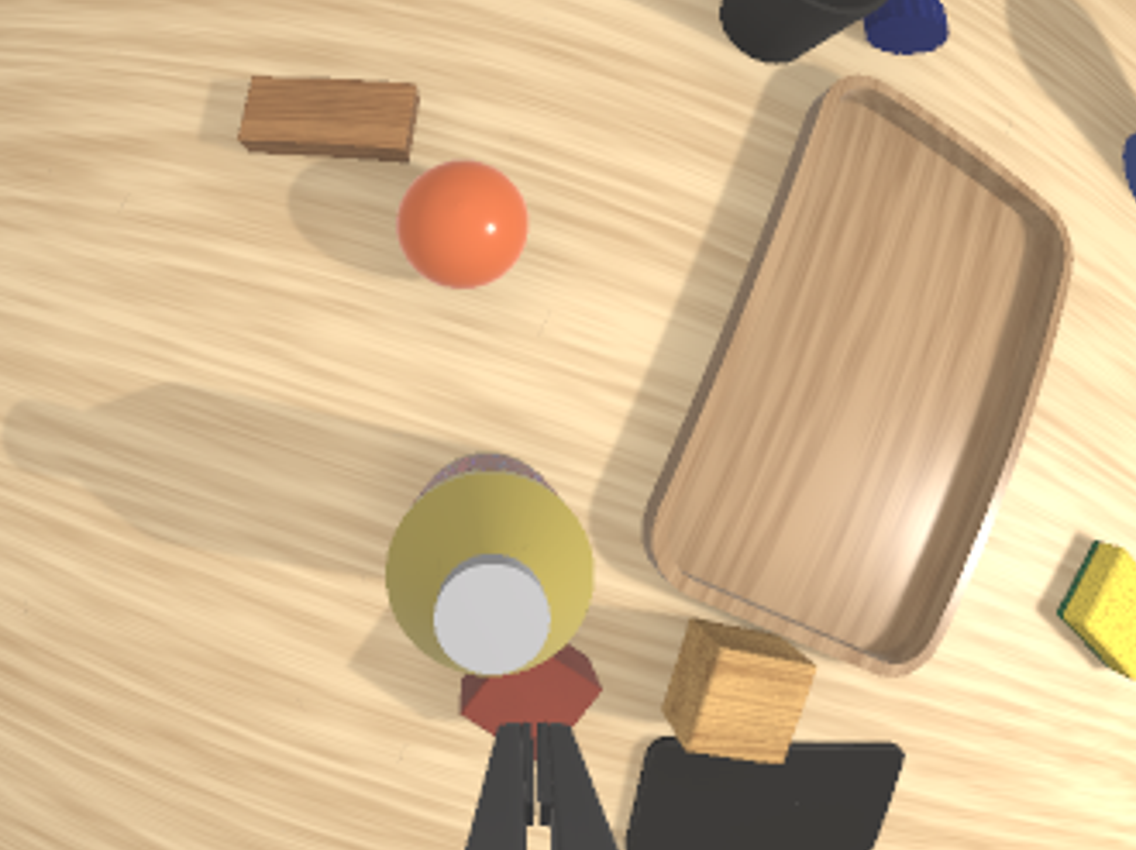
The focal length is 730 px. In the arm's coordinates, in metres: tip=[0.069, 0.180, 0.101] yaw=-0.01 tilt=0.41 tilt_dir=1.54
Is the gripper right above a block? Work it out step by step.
Block: at (531, 693)
Spot straight below the gripper: (522, 663)
Gap right in the picture ≈ 0.012 m
Gap up in the picture ≈ -0.055 m
Picture right, in the arm's axes = (cos(yaw), sin(yaw)) = (cos(-0.01), sin(-0.01)) = (1.000, -0.010)
Picture up, in the arm's axes = (-sin(yaw), cos(yaw)) = (0.010, 1.000)
Move = gap right × picture right + gap up × picture up = 0.012 × (1.000, -0.010) + (-0.055) × (0.010, 1.000) = (0.011, -0.055) m
Target = tip + move = (0.069, 0.180) + (0.011, -0.055) = (0.080, 0.125) m
Distance to move = √(0.011² + (-0.055)²) = 0.056 m
Lined up (within 0.02 m)? 0.056 ≥ 0.02, so no
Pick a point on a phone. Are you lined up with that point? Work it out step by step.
Phone: at (762, 803)
Spot straight below the gripper: (522, 663)
Gap right in the picture ≈ 0.143 m
Gap up in the picture ≈ -0.141 m
Picture right, in the arm's axes = (cos(yaw), sin(yaw)) = (cos(-0.01), sin(-0.01)) = (1.000, -0.010)
Picture up, in the arm's axes = (-sin(yaw), cos(yaw)) = (0.010, 1.000)
Move = gap right × picture right + gap up × picture up = 0.143 × (1.000, -0.010) + (-0.141) × (0.010, 1.000) = (0.142, -0.142) m
Target = tip + move = (0.069, 0.180) + (0.142, -0.142) = (0.211, 0.038) m
Distance to move = √(0.142² + (-0.142)²) = 0.201 m
Lined up (within 0.02 m)? 0.201 ≥ 0.02, so no
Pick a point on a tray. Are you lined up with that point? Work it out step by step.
Tray: at (865, 387)
Spot straight below the gripper: (522, 663)
Gap right in the picture ≈ 0.182 m
Gap up in the picture ≈ 0.084 m
Picture right, in the arm's axes = (cos(yaw), sin(yaw)) = (cos(-0.01), sin(-0.01)) = (1.000, -0.010)
Picture up, in the arm's axes = (-sin(yaw), cos(yaw)) = (0.010, 1.000)
Move = gap right × picture right + gap up × picture up = 0.182 × (1.000, -0.010) + 0.084 × (0.010, 1.000) = (0.183, 0.082) m
Target = tip + move = (0.069, 0.180) + (0.183, 0.082) = (0.252, 0.262) m
Distance to move = √(0.183² + 0.082²) = 0.201 m
Lined up (within 0.02 m)? 0.201 ≥ 0.02, so no
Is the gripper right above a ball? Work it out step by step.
Ball: at (463, 225)
Spot straight below the gripper: (522, 663)
Gap right in the picture ≈ -0.020 m
Gap up in the picture ≈ 0.139 m
Picture right, in the arm's axes = (cos(yaw), sin(yaw)) = (cos(-0.01), sin(-0.01)) = (1.000, -0.010)
Picture up, in the arm's axes = (-sin(yaw), cos(yaw)) = (0.010, 1.000)
Move = gap right × picture right + gap up × picture up = -0.020 × (1.000, -0.010) + 0.139 × (0.010, 1.000) = (-0.019, 0.139) m
Target = tip + move = (0.069, 0.180) + (-0.019, 0.139) = (0.050, 0.319) m
Distance to move = √((-0.019)² + 0.139²) = 0.140 m
Lined up (within 0.02 m)? 0.140 ≥ 0.02, so no
